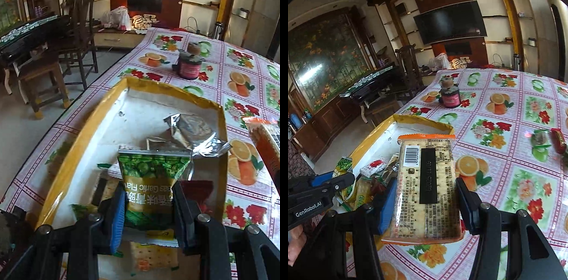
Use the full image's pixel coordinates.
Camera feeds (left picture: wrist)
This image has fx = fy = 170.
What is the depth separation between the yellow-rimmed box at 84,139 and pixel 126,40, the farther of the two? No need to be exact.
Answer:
167 cm
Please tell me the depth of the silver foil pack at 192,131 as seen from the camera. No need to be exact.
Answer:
21 cm
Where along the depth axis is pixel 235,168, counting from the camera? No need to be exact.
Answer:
23 cm
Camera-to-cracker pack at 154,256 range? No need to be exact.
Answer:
14 cm
